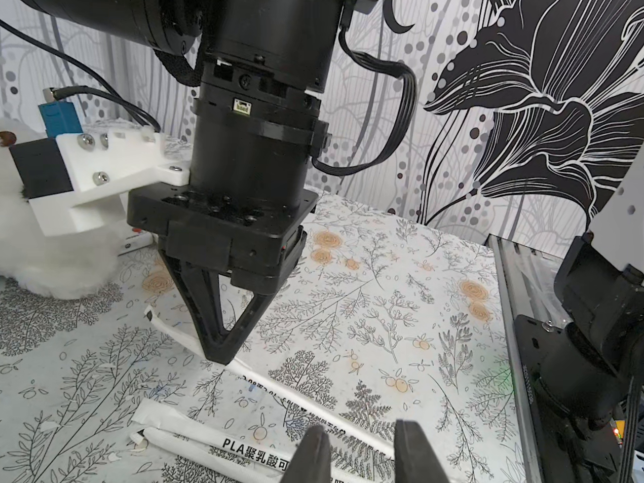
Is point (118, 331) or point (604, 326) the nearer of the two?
point (604, 326)

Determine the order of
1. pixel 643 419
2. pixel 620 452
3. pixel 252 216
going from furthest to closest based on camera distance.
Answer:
pixel 643 419 → pixel 620 452 → pixel 252 216

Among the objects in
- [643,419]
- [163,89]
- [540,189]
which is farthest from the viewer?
[163,89]

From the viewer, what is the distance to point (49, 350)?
10.76 inches

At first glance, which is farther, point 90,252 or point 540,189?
point 540,189

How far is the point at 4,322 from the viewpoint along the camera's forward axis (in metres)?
0.286

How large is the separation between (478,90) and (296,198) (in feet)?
1.487

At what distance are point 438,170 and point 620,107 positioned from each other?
0.861 feet

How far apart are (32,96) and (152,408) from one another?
557mm

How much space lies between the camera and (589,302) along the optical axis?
9.69 inches

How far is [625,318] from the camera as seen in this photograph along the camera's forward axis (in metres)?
0.218

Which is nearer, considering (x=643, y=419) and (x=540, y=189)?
(x=643, y=419)

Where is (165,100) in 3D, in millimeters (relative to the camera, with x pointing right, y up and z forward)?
(-291, 250, 689)

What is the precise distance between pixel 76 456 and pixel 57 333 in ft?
0.330

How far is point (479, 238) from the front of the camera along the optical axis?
0.593m

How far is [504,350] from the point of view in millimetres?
357

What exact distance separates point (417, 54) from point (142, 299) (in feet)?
1.563

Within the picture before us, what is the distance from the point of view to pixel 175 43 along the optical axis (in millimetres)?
155

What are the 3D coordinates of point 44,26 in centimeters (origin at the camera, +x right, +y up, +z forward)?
(-40.8, 30.0, 56.1)

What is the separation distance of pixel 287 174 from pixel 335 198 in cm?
42.4

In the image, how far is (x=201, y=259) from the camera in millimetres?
150

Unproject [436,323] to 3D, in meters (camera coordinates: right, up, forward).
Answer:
(0.130, -0.086, 0.375)

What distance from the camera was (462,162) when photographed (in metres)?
0.549
